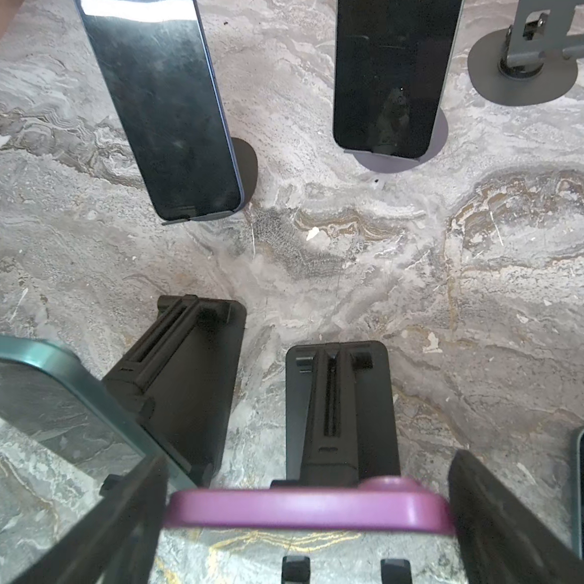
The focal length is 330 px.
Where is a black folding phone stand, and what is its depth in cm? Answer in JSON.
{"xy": [202, 333], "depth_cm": 24.8}
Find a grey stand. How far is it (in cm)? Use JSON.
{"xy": [385, 167], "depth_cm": 27.8}
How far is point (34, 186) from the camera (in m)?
0.35
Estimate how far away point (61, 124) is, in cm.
37.1
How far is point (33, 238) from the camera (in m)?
0.32
